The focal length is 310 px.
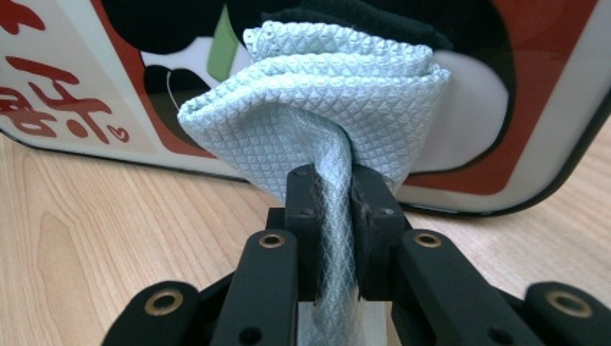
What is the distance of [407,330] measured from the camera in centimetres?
6.9

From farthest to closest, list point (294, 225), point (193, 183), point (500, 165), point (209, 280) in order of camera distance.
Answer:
point (193, 183) → point (209, 280) → point (500, 165) → point (294, 225)

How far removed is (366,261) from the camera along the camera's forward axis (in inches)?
3.04

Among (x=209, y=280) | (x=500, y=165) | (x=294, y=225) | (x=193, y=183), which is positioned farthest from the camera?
(x=193, y=183)

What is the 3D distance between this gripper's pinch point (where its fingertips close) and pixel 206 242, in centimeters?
7.0

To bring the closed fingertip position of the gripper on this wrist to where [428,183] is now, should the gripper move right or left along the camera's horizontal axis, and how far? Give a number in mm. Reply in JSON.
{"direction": "right", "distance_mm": 32}

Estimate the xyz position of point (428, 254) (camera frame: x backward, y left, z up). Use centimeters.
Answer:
(-6.6, -2.7, -1.7)

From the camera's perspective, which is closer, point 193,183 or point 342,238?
point 342,238

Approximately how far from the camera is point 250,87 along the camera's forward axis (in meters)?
0.084

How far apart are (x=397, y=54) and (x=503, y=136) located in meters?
0.043

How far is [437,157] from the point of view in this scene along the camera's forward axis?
8.9cm

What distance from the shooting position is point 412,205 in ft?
0.408

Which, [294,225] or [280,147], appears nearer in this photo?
[294,225]

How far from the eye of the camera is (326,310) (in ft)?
0.264

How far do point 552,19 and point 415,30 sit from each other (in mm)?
28

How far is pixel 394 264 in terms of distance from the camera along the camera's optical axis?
7.6 cm

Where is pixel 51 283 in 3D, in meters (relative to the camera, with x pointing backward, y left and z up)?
(-0.162, 0.131, -0.057)

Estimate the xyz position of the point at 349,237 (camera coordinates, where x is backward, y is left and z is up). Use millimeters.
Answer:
(-85, -12, -17)

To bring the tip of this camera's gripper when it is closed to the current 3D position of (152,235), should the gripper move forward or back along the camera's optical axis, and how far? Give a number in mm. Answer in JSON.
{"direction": "forward", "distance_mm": 46}

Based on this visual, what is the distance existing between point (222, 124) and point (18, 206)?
18.6cm

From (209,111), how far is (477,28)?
2.81 inches

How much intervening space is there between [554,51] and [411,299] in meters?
0.065

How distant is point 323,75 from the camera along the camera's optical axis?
80 millimetres

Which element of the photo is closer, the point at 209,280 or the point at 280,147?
the point at 280,147

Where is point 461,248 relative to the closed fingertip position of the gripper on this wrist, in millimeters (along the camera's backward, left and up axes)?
(-8, -52, -21)

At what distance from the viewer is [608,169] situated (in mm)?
117

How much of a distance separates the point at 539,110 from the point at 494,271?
0.205 ft
